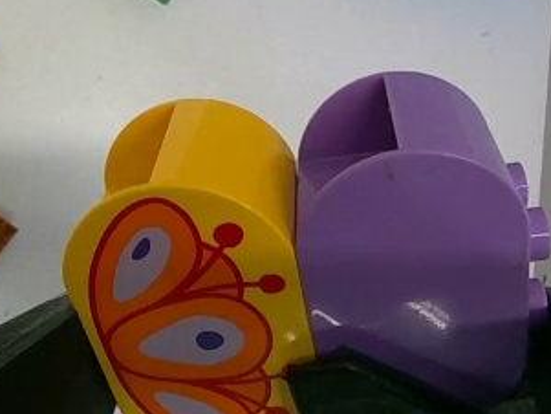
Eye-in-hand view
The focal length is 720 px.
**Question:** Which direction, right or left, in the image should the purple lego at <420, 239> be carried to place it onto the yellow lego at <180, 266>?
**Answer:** Left

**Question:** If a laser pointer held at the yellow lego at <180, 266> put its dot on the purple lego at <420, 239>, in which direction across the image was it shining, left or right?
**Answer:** Right

